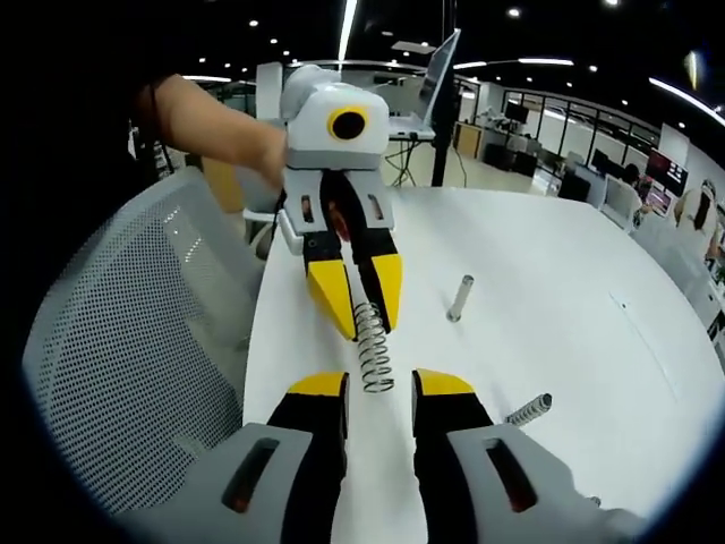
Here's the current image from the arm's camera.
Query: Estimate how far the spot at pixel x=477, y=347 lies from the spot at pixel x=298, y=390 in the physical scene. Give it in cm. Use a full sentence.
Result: Measured point to point, the spot at pixel x=298, y=390 and the spot at pixel x=477, y=347 are 19.8 cm apart.
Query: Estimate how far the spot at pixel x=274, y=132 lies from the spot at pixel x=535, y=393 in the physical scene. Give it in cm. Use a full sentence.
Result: Measured point to point, the spot at pixel x=535, y=393 and the spot at pixel x=274, y=132 are 36.8 cm apart.
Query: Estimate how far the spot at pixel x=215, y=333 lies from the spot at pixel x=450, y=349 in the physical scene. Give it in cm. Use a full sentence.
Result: Measured point to point, the spot at pixel x=450, y=349 and the spot at pixel x=215, y=333 are 23.5 cm apart.
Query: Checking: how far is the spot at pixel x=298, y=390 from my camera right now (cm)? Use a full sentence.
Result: The spot at pixel x=298, y=390 sits 8.4 cm from the camera.
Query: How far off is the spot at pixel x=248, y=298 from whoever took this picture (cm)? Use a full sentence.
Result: The spot at pixel x=248, y=298 is at a depth of 26.5 cm.
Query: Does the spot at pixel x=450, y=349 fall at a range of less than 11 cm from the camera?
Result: no
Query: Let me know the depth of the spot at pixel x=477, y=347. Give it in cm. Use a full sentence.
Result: The image puts the spot at pixel x=477, y=347 at a depth of 22.2 cm.
